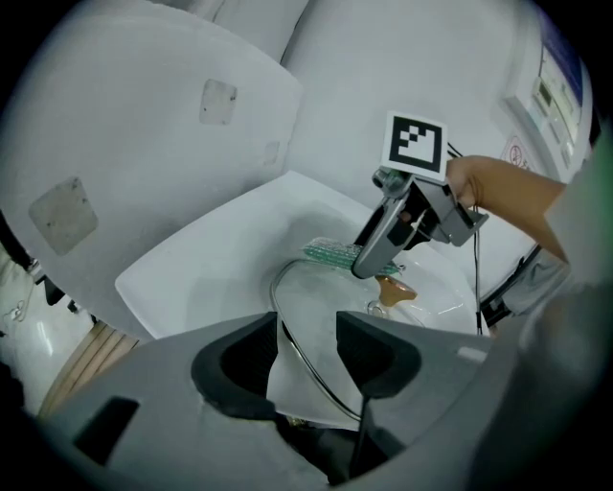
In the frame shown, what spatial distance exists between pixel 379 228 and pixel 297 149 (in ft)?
1.158

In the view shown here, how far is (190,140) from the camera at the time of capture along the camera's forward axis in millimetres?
127

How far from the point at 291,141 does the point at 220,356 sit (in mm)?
457

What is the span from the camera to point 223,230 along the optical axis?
0.156m

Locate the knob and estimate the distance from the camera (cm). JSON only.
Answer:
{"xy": [393, 289], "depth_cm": 16.4}

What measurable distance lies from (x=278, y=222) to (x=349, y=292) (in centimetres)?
22.0

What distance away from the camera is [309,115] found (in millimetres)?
307

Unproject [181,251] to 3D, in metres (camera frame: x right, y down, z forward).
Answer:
(-0.121, 0.008, 0.115)

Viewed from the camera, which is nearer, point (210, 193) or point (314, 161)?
point (210, 193)

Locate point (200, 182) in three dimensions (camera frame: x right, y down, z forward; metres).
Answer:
(-0.158, -0.090, 0.178)

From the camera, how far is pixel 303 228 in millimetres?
269

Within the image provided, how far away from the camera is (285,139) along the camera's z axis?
13.08 inches

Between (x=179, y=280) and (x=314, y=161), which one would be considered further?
(x=314, y=161)

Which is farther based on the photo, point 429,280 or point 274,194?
point 429,280

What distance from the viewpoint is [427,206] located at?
0.127m

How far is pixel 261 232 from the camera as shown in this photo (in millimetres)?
182

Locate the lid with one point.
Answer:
(305, 352)

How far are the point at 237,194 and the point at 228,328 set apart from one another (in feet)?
0.904

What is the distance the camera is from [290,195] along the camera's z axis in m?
0.282
